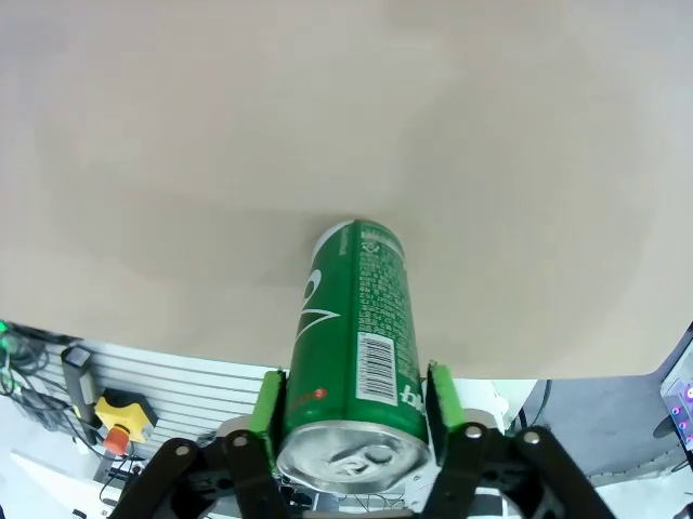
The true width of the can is 4.2 cm.
